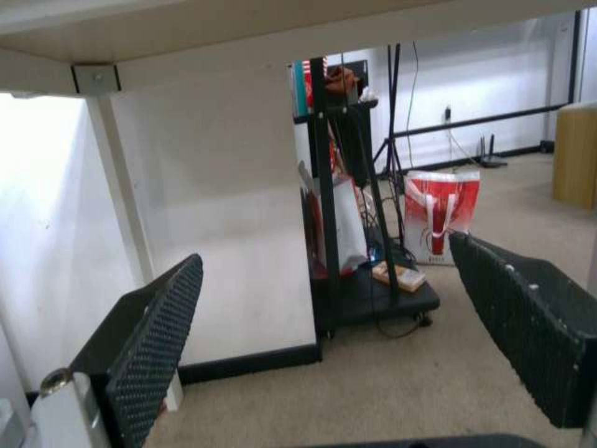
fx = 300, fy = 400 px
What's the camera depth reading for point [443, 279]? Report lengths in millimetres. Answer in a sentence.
The range from the camera to point [443, 279] is 1295mm.

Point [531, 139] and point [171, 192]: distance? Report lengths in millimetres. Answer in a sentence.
A straight line from point [531, 139] to point [171, 192] would be 3447mm long.

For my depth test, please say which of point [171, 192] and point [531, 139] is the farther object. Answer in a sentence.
Given point [171, 192] and point [531, 139], the farther one from the lens is point [531, 139].

